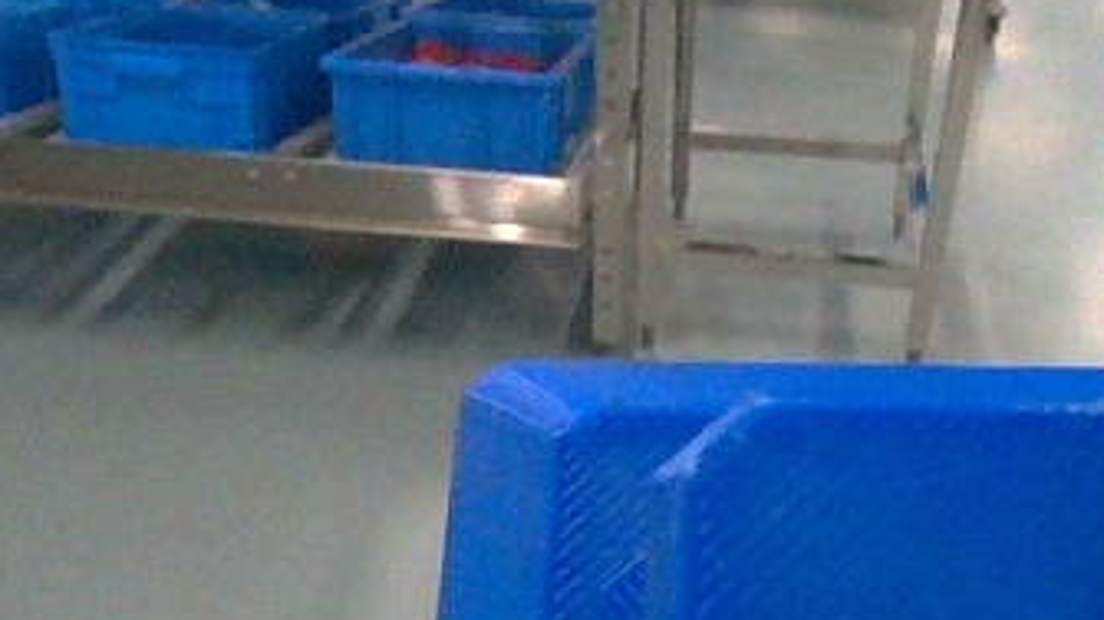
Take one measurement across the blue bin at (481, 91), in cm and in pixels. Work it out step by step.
Actual size ~ 41.9 cm
Edges: (330, 82), (593, 99)
Size in the image = sqrt((593 - 330)**2 + (99 - 82)**2) = 264 px
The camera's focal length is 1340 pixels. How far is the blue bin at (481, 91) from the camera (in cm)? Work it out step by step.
Distance from the camera = focal length * actual size / size in the image = 1340 * 41.9 / 264 = 212.7 cm
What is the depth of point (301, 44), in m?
2.155
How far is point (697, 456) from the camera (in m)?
0.065
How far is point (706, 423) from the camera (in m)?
0.068
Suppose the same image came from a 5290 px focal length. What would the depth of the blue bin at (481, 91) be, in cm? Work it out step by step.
Distance from the camera = focal length * actual size / size in the image = 5290 * 41.9 / 264 = 839.6 cm
